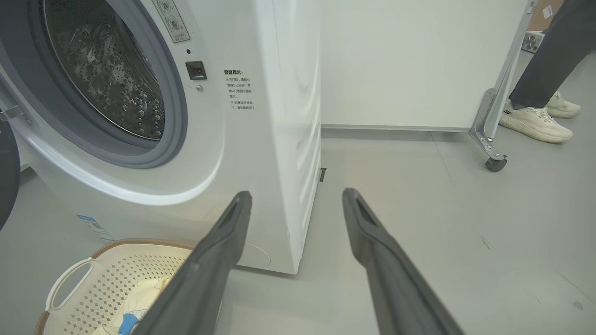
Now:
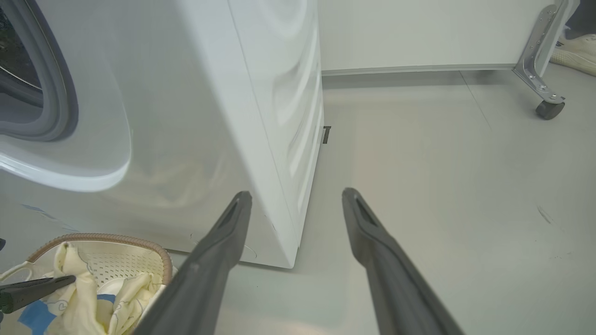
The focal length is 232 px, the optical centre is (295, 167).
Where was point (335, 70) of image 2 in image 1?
[332, 125]
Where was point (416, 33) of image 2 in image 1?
[394, 103]
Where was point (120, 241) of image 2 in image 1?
[170, 244]
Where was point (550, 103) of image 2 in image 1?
[494, 159]
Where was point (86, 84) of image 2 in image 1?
[197, 140]
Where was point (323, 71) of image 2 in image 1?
[322, 125]
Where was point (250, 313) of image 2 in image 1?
[261, 309]
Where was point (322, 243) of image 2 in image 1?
[318, 258]
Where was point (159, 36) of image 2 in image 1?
[259, 128]
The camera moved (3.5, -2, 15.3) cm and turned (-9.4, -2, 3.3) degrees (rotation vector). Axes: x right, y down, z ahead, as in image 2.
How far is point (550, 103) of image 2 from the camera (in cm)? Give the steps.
Match in image 1: (494, 159)
Lens distortion: too large to triangulate
Depth ≈ 54.7 cm
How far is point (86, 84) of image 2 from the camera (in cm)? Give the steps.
Match in image 1: (197, 140)
Lens distortion: too large to triangulate
Depth ≈ 18.6 cm
